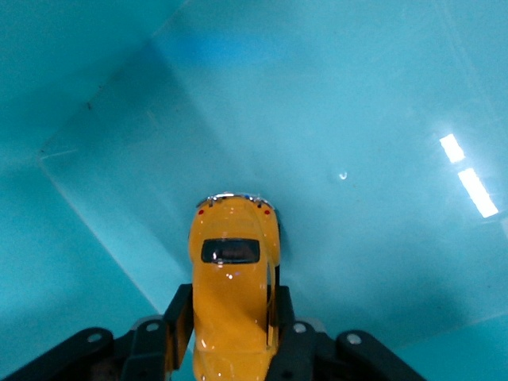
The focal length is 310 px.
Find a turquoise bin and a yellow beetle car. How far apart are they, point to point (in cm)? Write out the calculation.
Turquoise bin: at (357, 113), depth ≈ 14.5 cm
Yellow beetle car: at (233, 236), depth ≈ 13.8 cm
Gap across the image ≈ 8.2 cm
Depth gap = 14.5 - 13.8 = 0.7 cm
Distance = √(gap across the image² + depth gap²) = √(8.2² + 0.7²) = 8.2 cm
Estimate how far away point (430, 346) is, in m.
0.17
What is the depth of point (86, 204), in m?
0.19
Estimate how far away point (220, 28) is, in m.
0.15
